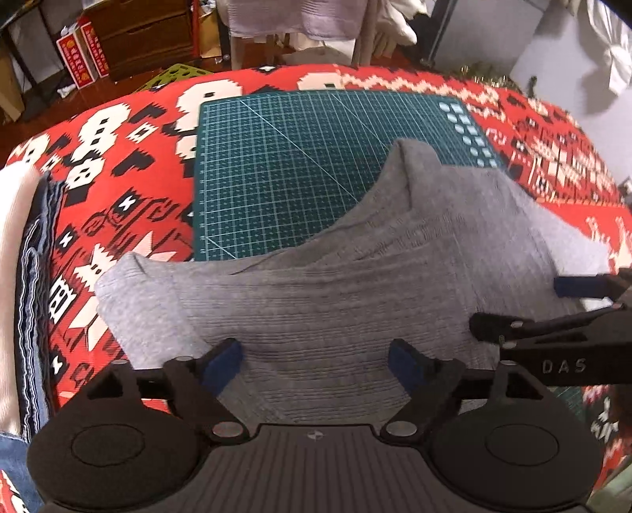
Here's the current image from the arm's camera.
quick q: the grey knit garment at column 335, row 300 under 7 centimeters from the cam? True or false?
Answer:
False
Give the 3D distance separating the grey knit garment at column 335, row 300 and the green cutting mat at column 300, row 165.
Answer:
Around 11.6 centimeters
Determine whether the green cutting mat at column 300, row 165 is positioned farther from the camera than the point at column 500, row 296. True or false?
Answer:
True
